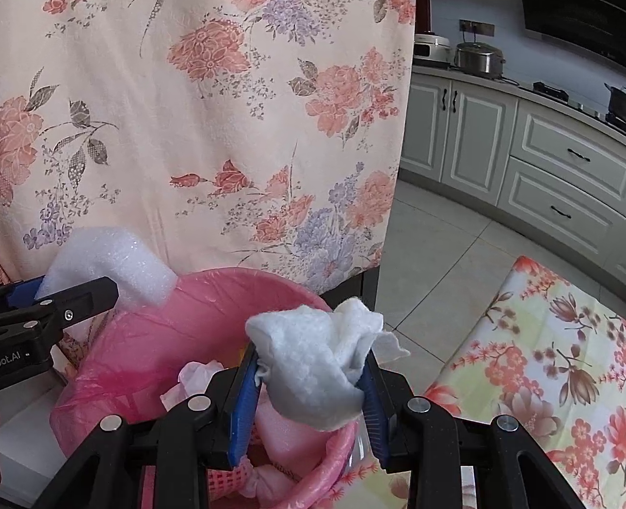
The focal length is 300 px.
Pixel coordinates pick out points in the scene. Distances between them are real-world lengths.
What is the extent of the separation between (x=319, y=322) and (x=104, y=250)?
123mm

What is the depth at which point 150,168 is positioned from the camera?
27.6 centimetres

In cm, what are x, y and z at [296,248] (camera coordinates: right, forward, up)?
(-2.5, 46.1, 0.9)

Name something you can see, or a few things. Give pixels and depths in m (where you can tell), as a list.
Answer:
- floral cloth (572, 391)
- crumpled white tissue (315, 362): 0.097 m

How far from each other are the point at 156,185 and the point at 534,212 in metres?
1.668

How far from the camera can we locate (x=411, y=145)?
171.0 cm

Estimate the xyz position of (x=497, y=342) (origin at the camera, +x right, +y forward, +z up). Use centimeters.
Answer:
(20.2, 27.2, -9.2)

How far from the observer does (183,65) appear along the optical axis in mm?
241

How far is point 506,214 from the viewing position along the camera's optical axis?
141.5 centimetres

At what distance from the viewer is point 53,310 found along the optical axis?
0.098m

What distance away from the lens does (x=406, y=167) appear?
5.999 feet

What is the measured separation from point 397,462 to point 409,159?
1.926 meters

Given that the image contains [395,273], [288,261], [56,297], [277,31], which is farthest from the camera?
[395,273]

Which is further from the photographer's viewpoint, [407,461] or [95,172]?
[95,172]

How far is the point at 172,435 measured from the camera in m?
0.058

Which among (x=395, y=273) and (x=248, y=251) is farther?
(x=395, y=273)

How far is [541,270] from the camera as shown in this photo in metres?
0.350

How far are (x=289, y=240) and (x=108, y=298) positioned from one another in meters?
0.315
